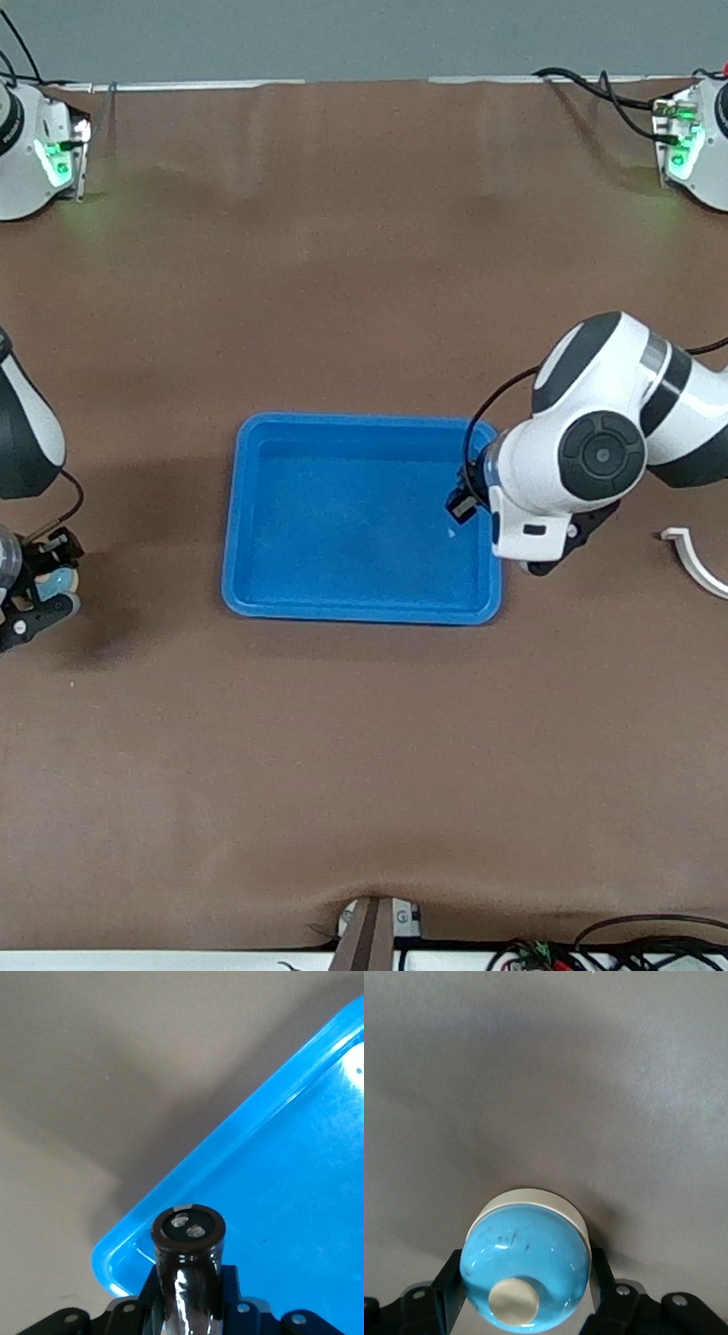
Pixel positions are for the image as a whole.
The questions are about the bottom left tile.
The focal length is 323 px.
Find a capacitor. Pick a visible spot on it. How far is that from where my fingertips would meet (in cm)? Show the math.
Where the fingertips would meet: at (193, 1295), depth ≈ 16.4 cm
Capacitor: at (188, 1273), depth ≈ 12.3 cm
Forward = object depth - fingertip depth = 12.3 - 16.4 = -4.1 cm
Right of the fingertips ≈ 0.1 cm
Down from the fingertips ≈ -2.4 cm
Total distance = √(forward² + right² + down²) = √((-4.1)² + 0.1² + (-2.4)²) = 4.8 cm
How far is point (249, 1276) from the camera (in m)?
0.255
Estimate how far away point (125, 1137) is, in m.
0.211
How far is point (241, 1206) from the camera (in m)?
0.224
